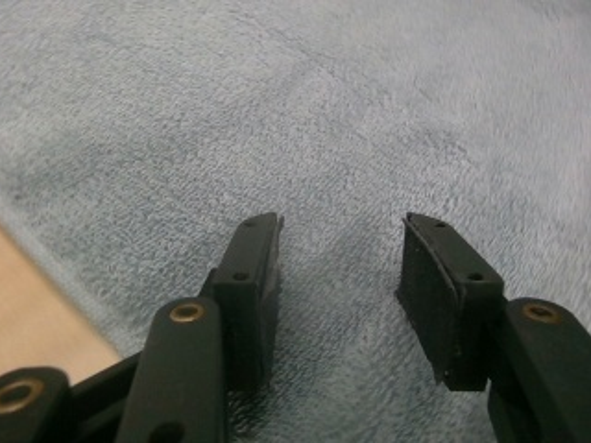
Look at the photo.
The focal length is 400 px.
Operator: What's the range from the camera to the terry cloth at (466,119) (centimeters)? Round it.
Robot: 17 centimeters
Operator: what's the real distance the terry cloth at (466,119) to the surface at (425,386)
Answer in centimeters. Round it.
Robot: 12 centimeters
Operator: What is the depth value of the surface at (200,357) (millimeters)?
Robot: 59 millimeters
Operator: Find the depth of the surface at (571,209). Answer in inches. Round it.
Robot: 6 inches
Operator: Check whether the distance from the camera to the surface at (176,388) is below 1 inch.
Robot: No
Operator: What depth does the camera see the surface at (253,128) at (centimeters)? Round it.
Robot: 15 centimeters
